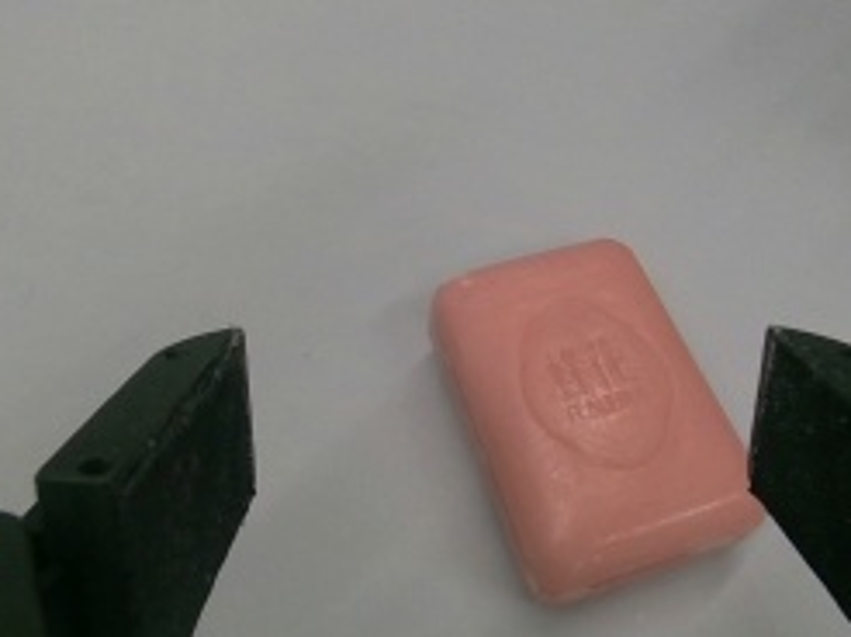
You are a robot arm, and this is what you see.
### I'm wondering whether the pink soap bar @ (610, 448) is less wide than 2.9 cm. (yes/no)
No.

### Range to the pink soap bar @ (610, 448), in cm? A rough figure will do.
About 16 cm.

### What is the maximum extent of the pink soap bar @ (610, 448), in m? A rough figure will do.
Maybe 0.07 m.

